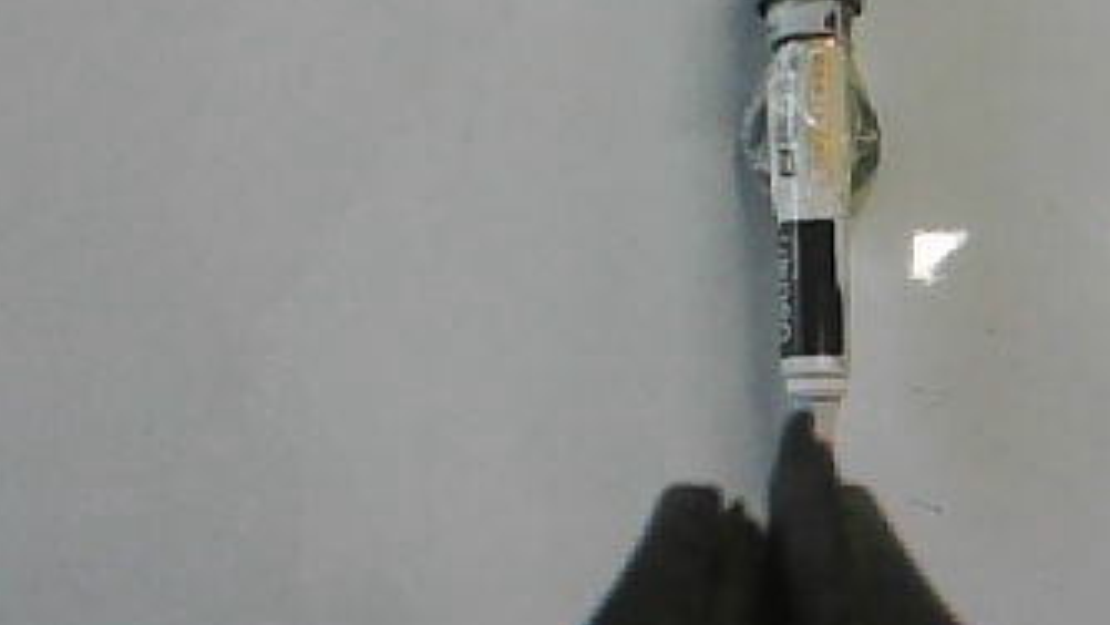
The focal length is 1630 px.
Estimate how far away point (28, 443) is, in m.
0.364
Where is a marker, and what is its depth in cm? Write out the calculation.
Pixel: (812, 151)
Edges: (752, 147), (875, 147)
Apparent size = 875 - 752 = 123 px
Real size: about 2.7 cm
Distance = focal length * real size / apparent size = 1630 * 2.7 / 123 = 35.8 cm
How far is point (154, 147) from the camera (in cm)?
37.0
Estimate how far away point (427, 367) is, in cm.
36.4
